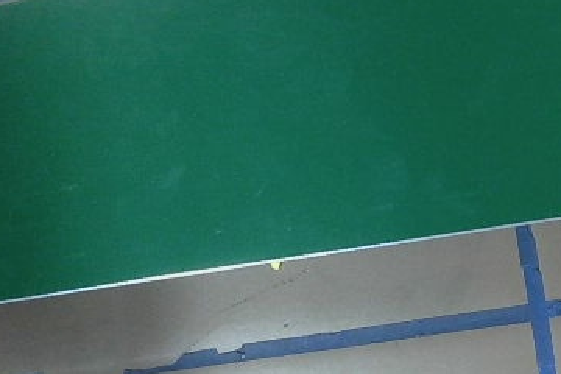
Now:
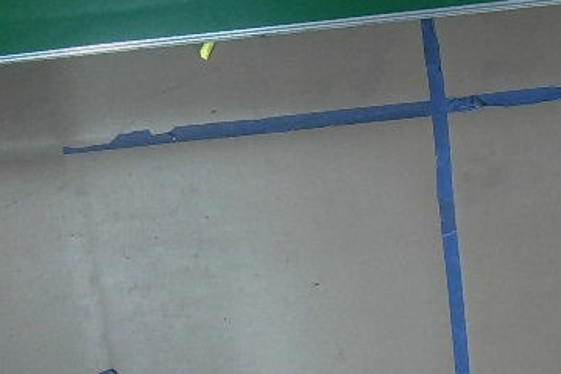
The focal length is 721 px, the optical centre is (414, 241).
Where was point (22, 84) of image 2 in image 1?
[83, 304]
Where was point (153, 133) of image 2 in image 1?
[220, 351]
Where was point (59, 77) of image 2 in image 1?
[122, 294]
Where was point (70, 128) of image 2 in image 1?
[133, 348]
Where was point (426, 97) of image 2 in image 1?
[524, 300]
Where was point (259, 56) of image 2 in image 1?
[335, 264]
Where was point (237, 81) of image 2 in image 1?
[311, 292]
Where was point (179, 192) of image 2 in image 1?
out of view
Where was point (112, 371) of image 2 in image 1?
out of view
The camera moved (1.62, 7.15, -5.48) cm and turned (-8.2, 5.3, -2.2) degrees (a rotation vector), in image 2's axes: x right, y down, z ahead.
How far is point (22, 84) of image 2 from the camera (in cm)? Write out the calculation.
Same point in image 1: (83, 304)
Lens distortion: small
With the camera's turn undone = (83, 304) rotated by (8.2, -5.3, 2.2) degrees = (-2, 186)
Disparity in y = 186 − 84 = 102 px
Pixels from centre = 186 − 241 = -55 px
Depth = (focal length × move down − pixels from centre × move ahead) ÷ disparity = (721 × 7.15 − (-55) × (-5.48)) ÷ 102 = (5155.15 − 301.4) ÷ 102 = 4853.75 ÷ 102 = 47.6 cm
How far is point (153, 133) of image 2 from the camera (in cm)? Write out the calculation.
Same point in image 1: (220, 351)
Lens distortion: small
With the camera's turn undone = (220, 351) rotated by (8.2, -5.3, 2.2) degrees = (147, 240)
Disparity in y = 240 − 133 = 107 px
Pixels from centre = 240 − 241 = -1 px
Depth = (focal length × move down − pixels from centre × move ahead) ÷ disparity = (721 × 7.15 − (-1) × (-5.48)) ÷ 107 = (5155.15 − 5.48) ÷ 107 = 5149.67 ÷ 107 = 48.1 cm
